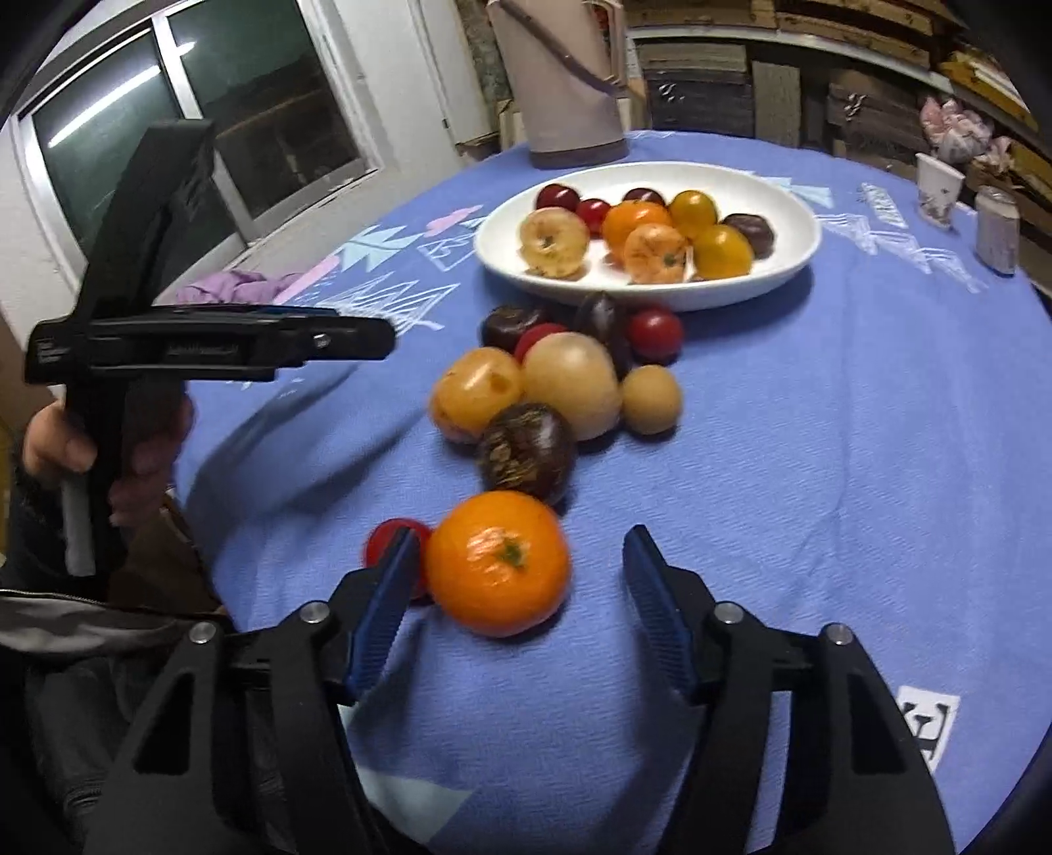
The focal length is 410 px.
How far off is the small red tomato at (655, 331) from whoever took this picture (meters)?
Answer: 0.181 m.
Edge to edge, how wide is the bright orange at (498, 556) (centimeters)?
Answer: 4.2 cm.
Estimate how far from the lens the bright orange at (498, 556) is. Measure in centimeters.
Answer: 10.7 cm.
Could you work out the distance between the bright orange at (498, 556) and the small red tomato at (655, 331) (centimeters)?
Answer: 13.1 cm.
